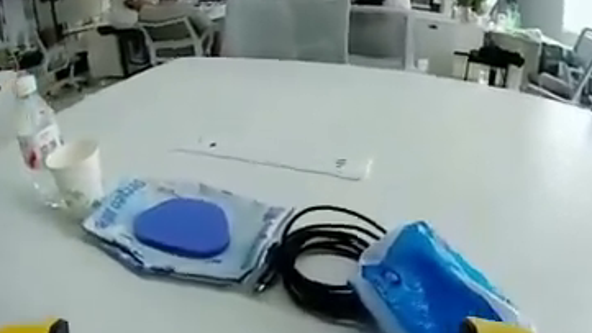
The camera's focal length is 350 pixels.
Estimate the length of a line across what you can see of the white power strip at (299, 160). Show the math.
True span ≈ 30.3 cm
Edge pixels: (179, 146), (370, 169)
Span in pixels = √((370 - 179)² + (169 - 146)²) = 192 px
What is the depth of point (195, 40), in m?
2.855
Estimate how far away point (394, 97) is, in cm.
73.4
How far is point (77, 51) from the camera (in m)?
4.494
